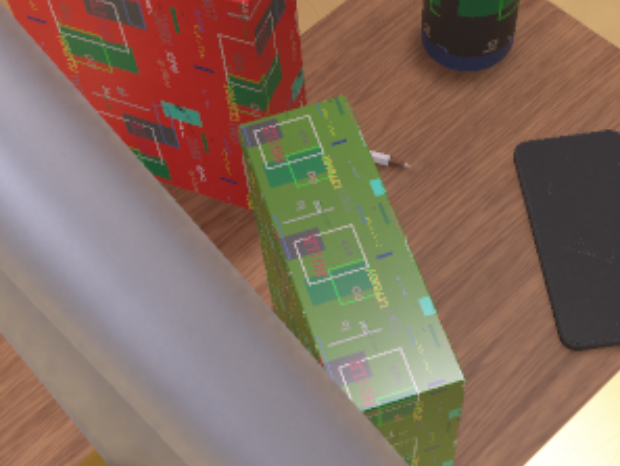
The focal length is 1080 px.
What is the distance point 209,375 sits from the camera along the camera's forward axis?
0.310 meters

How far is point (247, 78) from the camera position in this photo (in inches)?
24.41

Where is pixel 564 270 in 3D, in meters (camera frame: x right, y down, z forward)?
(0.164, 0.024, 0.696)

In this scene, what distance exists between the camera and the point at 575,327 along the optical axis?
674mm

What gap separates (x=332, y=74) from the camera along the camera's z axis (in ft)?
2.640

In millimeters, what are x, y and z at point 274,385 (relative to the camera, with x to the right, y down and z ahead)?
(-10, 45, 317)

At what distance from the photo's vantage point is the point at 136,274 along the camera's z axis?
11.97 inches

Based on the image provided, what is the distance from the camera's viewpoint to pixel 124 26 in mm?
627

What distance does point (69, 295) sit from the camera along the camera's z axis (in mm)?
305

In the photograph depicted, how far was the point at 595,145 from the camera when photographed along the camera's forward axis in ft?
2.449

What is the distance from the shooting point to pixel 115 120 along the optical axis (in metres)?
0.718
